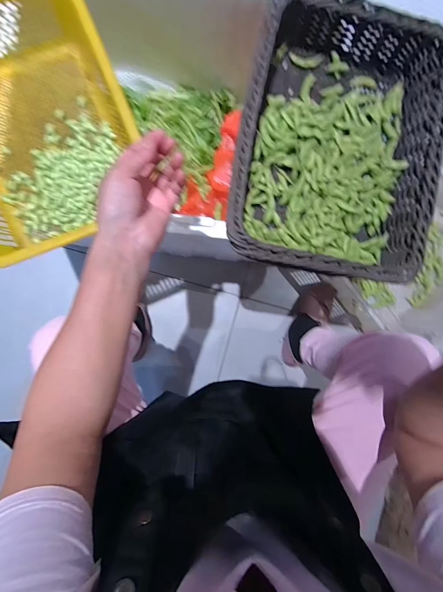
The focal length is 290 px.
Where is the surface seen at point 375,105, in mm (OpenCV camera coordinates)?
(263, -325, 500)

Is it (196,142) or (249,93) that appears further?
(196,142)

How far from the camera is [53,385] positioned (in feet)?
0.930

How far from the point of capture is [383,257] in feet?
1.576

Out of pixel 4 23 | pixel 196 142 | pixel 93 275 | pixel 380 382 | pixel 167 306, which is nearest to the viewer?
pixel 93 275

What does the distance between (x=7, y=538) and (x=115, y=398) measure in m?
0.136

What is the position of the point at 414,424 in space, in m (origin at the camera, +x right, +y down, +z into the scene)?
(0.198, 0.132, 0.291)

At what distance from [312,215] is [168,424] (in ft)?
1.270

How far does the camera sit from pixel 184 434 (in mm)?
409

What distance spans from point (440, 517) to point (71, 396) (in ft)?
1.117

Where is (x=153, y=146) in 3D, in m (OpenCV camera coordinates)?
(-0.069, -0.151, 0.301)

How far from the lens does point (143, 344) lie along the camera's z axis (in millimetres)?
722

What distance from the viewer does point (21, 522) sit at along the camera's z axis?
0.211m

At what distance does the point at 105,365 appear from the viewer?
0.966 ft

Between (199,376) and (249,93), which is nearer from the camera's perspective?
(249,93)

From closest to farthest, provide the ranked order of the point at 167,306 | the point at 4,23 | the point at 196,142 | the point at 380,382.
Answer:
1. the point at 380,382
2. the point at 4,23
3. the point at 196,142
4. the point at 167,306

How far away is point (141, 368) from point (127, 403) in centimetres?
39.0

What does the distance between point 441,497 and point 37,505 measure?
1.084ft

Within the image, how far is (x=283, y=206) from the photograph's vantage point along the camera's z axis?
1.622ft

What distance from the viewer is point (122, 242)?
27.6cm

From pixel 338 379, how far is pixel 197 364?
0.434m

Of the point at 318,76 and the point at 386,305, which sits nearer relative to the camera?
the point at 318,76

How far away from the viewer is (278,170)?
1.621ft
